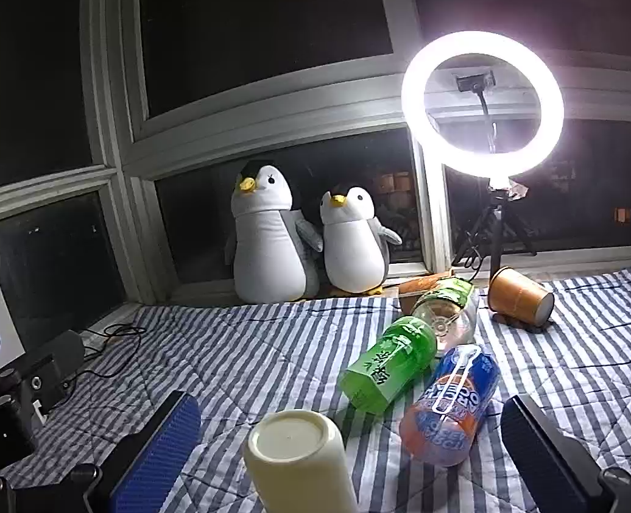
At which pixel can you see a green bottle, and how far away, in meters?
(390,363), 0.383 meters

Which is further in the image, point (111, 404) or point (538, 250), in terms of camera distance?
point (538, 250)

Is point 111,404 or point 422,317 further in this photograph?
point 111,404

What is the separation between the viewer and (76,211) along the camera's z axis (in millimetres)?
785

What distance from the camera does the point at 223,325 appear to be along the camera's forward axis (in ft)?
2.25

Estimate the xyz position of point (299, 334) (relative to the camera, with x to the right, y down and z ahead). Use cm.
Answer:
(-2.7, 12.5, 59.7)

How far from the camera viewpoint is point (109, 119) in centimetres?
81.9

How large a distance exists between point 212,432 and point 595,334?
52.0 cm

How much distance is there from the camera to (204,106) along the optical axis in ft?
2.54

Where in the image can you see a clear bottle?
(445, 308)

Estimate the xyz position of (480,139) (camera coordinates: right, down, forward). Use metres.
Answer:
(0.305, -0.227, 0.636)

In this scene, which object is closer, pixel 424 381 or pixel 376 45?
pixel 424 381

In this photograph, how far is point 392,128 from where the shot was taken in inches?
28.69

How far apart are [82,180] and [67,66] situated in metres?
0.32

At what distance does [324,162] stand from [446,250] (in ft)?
1.05

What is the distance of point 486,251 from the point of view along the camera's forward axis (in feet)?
2.19

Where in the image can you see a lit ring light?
(482, 116)

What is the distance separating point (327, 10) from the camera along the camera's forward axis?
2.189 feet

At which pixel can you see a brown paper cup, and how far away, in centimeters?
(521,296), 46.7 centimeters

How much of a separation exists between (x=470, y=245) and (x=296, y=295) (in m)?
0.36

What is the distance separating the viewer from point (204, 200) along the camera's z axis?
0.91 metres
